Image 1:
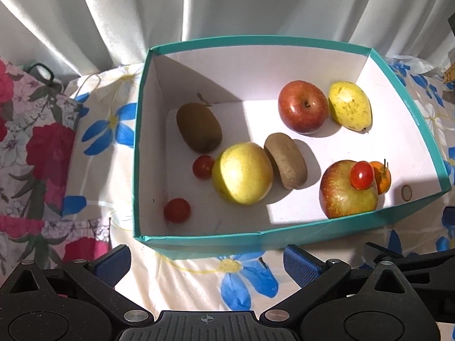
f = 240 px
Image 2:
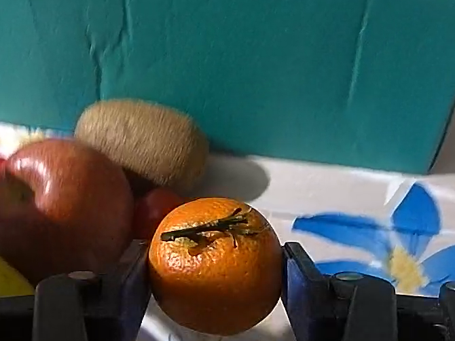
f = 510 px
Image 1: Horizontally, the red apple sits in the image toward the right.
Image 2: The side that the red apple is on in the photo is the left.
